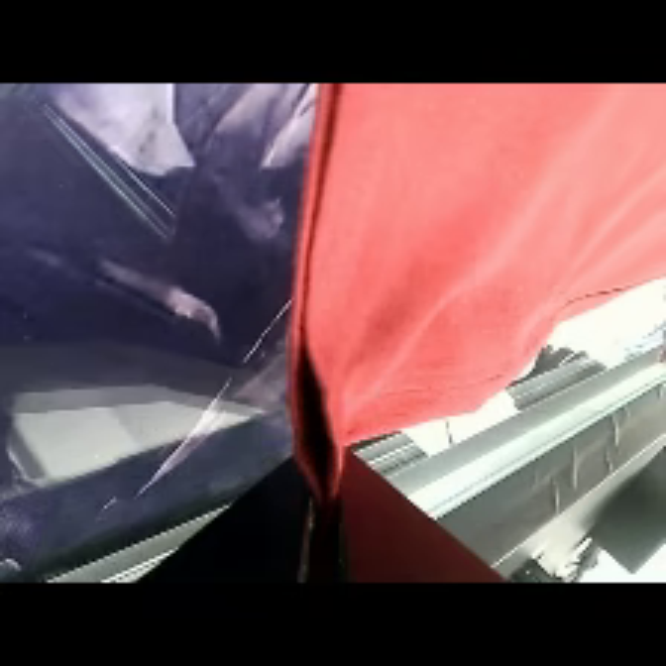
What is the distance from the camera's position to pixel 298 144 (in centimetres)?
13.2

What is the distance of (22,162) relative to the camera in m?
0.100

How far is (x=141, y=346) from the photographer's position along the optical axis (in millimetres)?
137

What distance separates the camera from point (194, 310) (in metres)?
0.141

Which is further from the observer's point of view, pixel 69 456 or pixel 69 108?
pixel 69 456

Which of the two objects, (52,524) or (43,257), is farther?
(52,524)

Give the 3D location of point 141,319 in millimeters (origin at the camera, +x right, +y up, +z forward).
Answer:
(-32, 5, 133)

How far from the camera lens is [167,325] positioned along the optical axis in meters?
0.139

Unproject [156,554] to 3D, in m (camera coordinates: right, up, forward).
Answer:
(-0.041, -0.056, 0.191)

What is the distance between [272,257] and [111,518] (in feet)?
0.237

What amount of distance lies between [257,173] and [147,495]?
83 mm

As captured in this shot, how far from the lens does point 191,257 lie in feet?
0.433

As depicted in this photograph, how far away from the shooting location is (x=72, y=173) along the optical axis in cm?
10.6

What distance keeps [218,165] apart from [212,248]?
0.017m

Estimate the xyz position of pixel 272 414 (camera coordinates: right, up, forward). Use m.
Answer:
(-0.010, -0.018, 0.184)

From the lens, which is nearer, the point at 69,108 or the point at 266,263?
the point at 69,108

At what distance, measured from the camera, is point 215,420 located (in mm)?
170

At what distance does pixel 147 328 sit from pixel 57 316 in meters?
0.019

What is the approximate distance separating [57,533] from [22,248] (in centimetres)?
7.5

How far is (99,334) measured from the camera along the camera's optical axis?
12.8 cm
